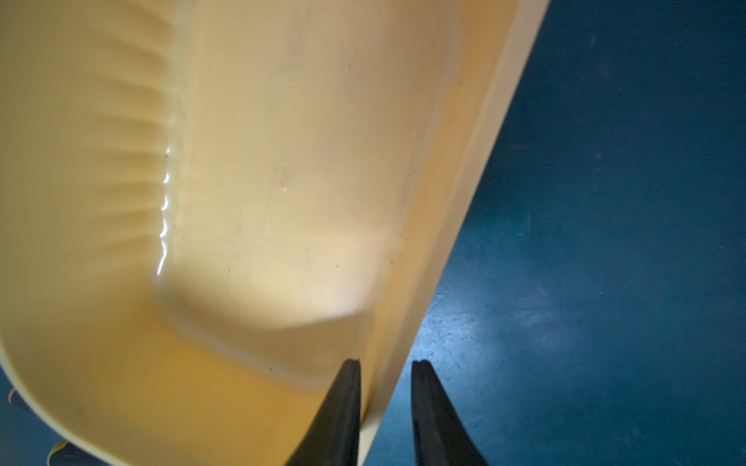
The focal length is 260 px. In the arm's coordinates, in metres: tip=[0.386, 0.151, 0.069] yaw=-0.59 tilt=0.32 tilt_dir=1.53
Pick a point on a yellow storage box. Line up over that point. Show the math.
Yellow storage box: pixel (282, 161)
Spot straight below the gripper: (376, 378)
Offset right in the image: about -0.062 m
Offset up in the image: about 0.075 m
Image right, in the arm's axes = (cos(yaw), sin(yaw)) = (cos(-0.59), sin(-0.59)) = (0.831, -0.556)
Image up, in the arm's axes = (-sin(yaw), cos(yaw)) = (0.556, 0.831)
Move = offset right * image right + offset up * image up = -0.062 * (0.831, -0.556) + 0.075 * (0.556, 0.831) = (-0.010, 0.097) m
New position = tip + move = (0.386, 0.151) + (-0.010, 0.097) = (0.376, 0.248) m
Length of the move = sqrt((-0.010)^2 + 0.097^2) = 0.098 m
Lined up before moving (within 0.02 m)? 0.098 >= 0.02, so no
